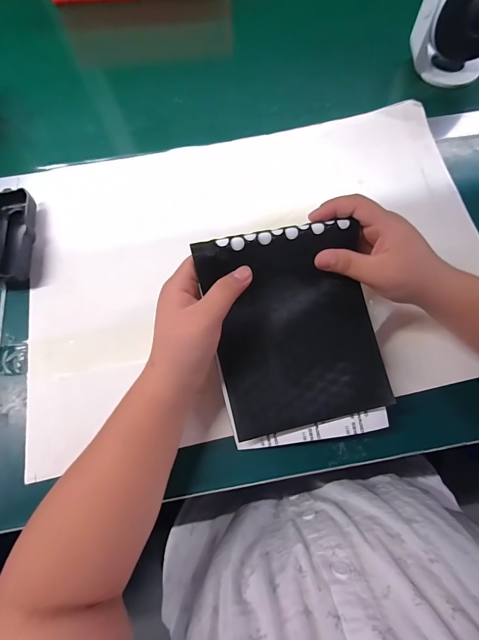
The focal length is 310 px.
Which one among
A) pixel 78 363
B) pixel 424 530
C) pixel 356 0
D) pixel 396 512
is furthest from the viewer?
pixel 356 0

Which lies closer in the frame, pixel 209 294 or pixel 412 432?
pixel 209 294

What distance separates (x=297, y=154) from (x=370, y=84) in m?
0.165

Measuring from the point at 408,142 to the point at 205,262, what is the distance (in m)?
0.319

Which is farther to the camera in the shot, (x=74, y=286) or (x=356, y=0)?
(x=356, y=0)

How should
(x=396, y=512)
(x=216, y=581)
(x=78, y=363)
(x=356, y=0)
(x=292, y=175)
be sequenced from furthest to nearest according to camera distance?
(x=356, y=0)
(x=292, y=175)
(x=78, y=363)
(x=216, y=581)
(x=396, y=512)

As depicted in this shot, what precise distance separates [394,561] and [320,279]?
21.0cm

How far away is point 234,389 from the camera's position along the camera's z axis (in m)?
0.269

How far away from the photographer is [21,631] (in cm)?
20.4

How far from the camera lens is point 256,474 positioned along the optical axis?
28.8 centimetres

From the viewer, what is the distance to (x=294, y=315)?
264 mm

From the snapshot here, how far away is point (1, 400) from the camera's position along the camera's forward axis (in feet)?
1.046

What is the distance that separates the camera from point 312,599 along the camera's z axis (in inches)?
8.00

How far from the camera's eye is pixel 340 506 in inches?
11.18

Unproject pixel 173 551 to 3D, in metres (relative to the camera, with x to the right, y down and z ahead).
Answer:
(-0.084, 0.306, 0.421)

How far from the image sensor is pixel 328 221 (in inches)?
9.66

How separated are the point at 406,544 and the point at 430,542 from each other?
0.019m

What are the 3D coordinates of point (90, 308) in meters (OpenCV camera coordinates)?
(-0.158, -0.012, 0.351)

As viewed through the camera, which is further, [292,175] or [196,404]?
[292,175]

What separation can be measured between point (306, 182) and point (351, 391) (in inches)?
10.49

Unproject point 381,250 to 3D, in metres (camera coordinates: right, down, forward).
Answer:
(0.113, -0.055, 0.238)

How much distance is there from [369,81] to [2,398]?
591mm

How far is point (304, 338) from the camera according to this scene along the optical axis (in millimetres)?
264
